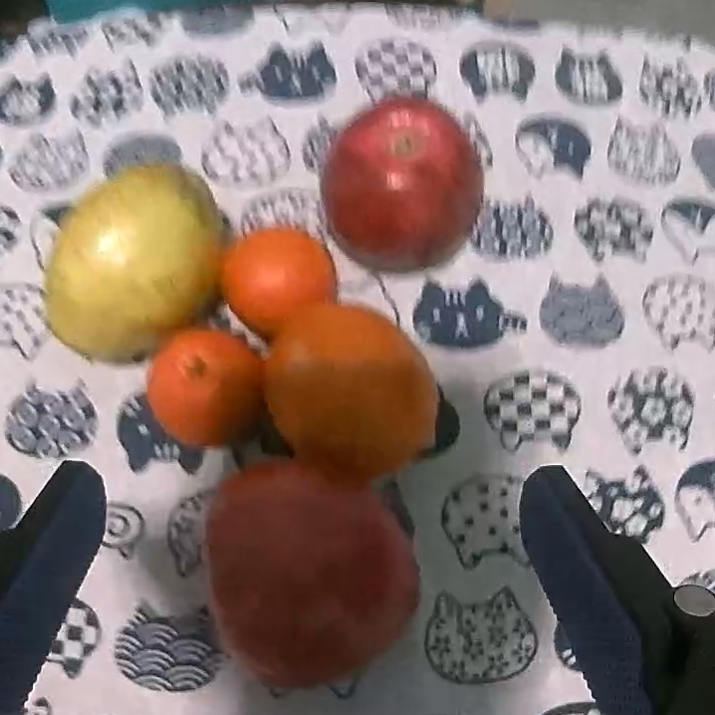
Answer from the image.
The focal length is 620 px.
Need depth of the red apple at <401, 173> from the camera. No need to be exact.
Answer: 9 in or so.
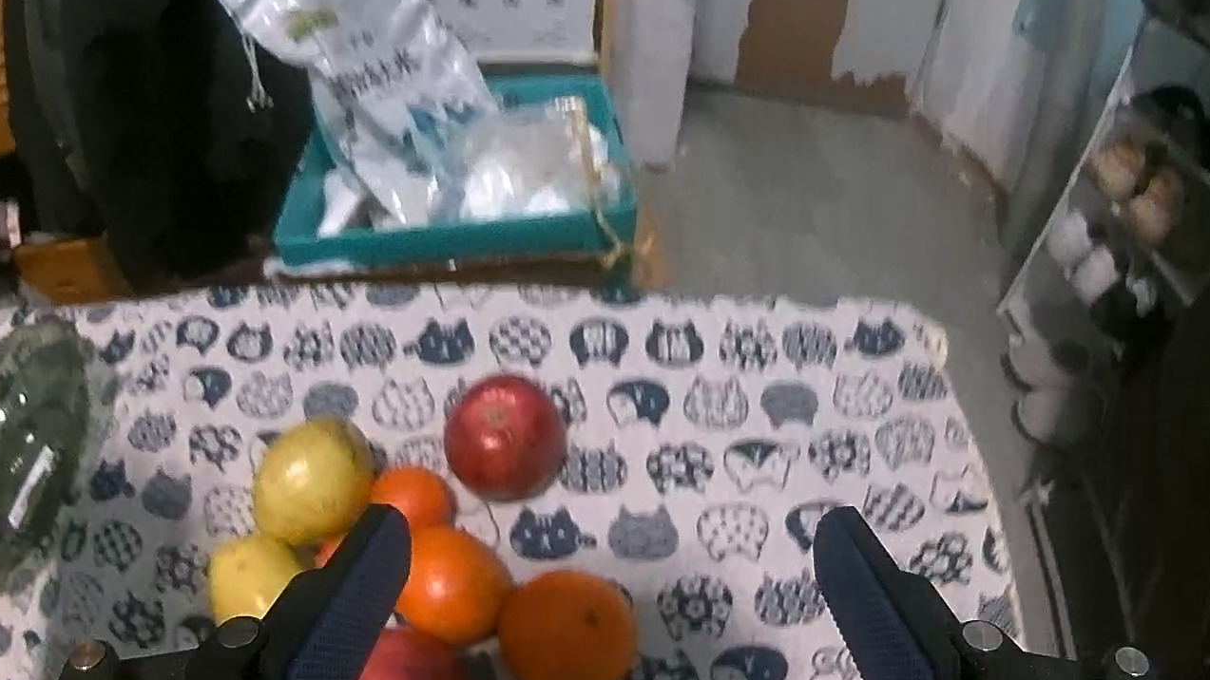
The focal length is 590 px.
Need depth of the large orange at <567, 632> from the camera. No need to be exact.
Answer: 9 in or so.
